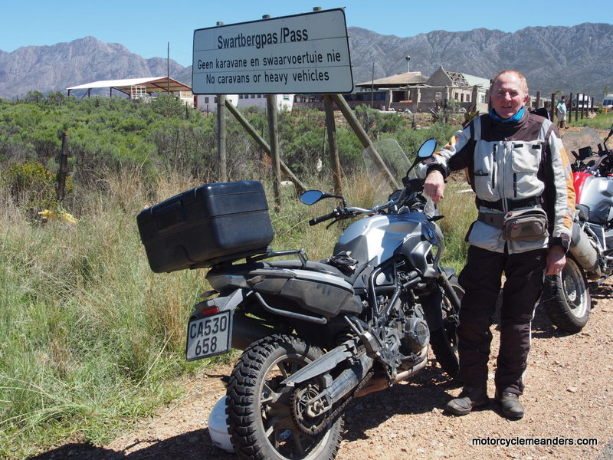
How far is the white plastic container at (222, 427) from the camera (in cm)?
316.6
